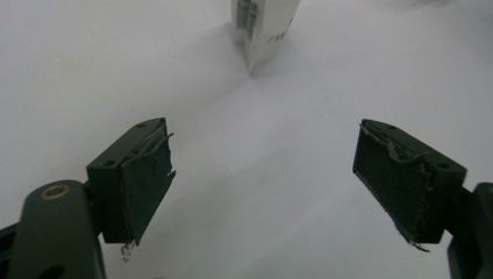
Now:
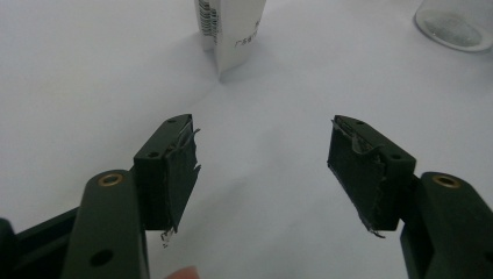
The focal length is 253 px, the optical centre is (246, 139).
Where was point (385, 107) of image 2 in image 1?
[407, 114]
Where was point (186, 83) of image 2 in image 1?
[217, 73]
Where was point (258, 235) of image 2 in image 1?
[286, 228]
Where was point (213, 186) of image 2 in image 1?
[243, 178]
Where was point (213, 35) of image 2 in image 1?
[248, 29]
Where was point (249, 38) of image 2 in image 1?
[282, 35]
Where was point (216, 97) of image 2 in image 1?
[246, 90]
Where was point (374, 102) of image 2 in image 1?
[398, 109]
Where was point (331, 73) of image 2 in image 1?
[357, 76]
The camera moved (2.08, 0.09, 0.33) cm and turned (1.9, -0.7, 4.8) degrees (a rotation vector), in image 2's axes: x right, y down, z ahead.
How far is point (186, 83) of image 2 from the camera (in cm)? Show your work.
Same point in image 1: (217, 73)
Lens distortion: small
Corrected for the turn = (217, 73) rotated by (-1.9, 0.7, -4.8) degrees = (215, 84)
Parallax in x = 215 - 186 = 29 px
Pixels from centre = 215 - 246 = -31 px
Depth = (focal length × move right - pixels from centre × move ahead) / parallax = (253 × 2.08 - (-31) × 0.33) / 29 = (526.24 - (-10.23)) / 29 = 536.47 / 29 = 18.5 cm
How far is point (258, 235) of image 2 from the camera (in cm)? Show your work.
Same point in image 1: (286, 228)
Lens distortion: small
Corrected for the turn = (286, 228) rotated by (-1.9, 0.7, -4.8) degrees = (297, 234)
Parallax in x = 297 - 258 = 39 px
Pixels from centre = 297 - 246 = 51 px
Depth = (focal length × move right - pixels from centre × move ahead) / parallax = (253 × 2.08 - 51 × 0.33) / 39 = (526.24 - 16.83) / 39 = 509.41 / 39 = 13.1 cm
